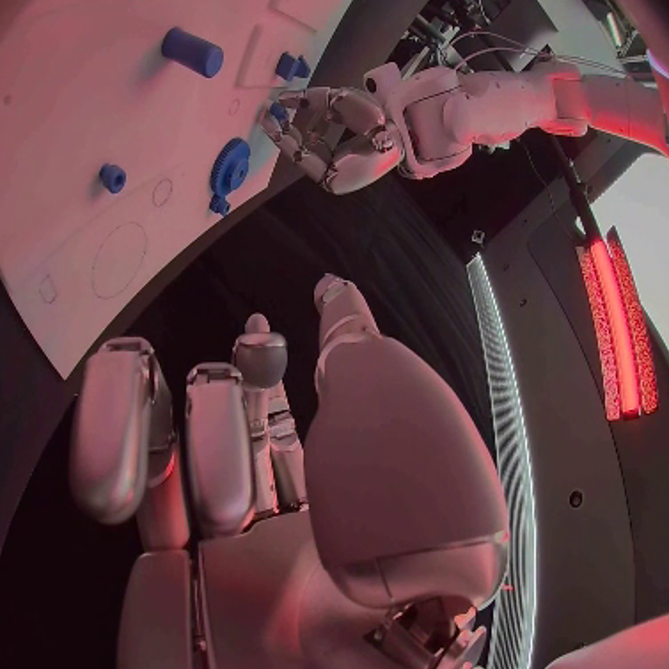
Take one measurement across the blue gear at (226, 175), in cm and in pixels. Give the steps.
True size ≈ 7.4 cm
Endpoints: (211, 207), (244, 141)
Size in the image = √((244 − 211)² + (207 − 141)²) = 74 px
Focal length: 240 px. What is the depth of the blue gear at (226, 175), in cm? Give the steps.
Distance = focal length × true size / size in the image = 240 × 7.4 / 74 = 24.0 cm
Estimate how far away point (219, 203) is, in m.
0.246
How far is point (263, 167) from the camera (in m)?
0.328
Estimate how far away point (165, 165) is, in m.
0.149
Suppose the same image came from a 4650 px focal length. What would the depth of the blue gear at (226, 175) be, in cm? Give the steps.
Distance = focal length × true size / size in the image = 4650 × 7.4 / 74 = 465.0 cm
